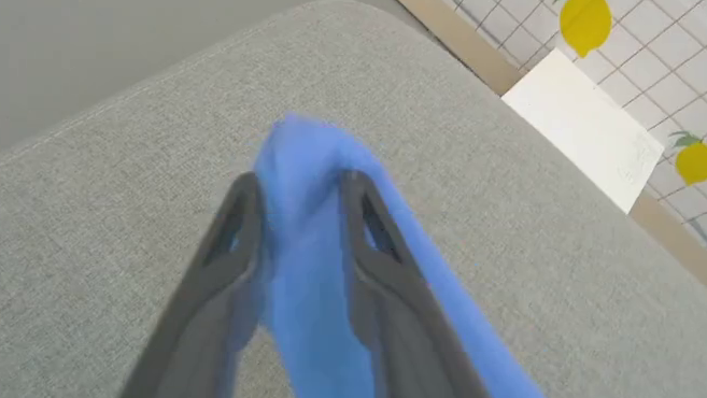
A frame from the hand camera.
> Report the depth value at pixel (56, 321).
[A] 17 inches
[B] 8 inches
B
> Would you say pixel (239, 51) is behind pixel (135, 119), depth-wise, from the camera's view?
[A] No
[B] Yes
B
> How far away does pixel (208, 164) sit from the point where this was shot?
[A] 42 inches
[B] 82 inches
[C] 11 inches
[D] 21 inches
C
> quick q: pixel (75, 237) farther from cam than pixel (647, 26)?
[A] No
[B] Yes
A
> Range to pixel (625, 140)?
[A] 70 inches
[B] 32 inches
B
